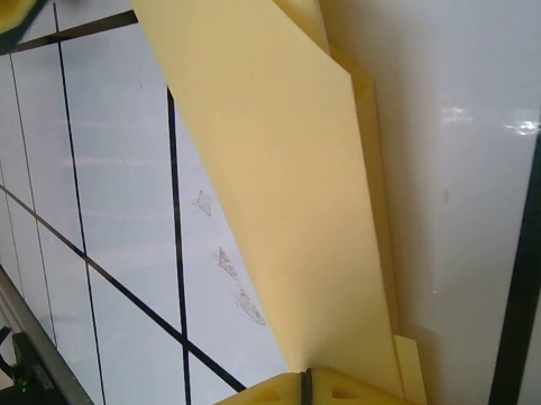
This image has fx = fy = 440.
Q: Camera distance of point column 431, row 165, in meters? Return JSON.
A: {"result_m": 0.066}
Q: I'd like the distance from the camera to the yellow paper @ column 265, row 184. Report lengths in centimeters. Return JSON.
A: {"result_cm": 9.1}
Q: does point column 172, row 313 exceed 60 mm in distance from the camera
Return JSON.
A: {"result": true}
